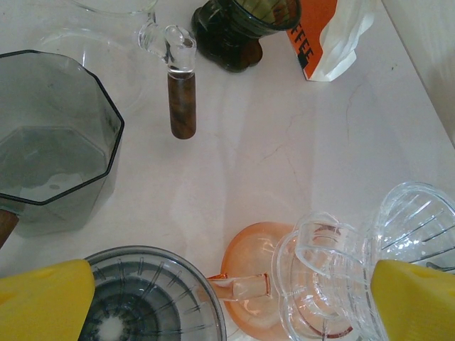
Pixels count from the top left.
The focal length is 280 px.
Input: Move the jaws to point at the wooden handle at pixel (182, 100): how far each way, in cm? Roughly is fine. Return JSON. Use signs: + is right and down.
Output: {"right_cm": -4, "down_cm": -3}
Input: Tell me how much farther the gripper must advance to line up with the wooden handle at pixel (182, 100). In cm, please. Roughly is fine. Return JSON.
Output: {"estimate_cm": 14}
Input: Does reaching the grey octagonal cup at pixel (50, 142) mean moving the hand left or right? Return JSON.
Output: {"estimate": "left"}
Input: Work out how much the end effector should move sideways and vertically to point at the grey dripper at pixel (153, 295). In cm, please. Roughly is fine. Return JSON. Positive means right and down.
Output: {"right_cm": -5, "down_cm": 8}
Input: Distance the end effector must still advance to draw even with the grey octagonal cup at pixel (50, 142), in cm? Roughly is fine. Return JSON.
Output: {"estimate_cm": 14}
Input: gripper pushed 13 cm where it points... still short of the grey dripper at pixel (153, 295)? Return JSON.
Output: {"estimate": false}
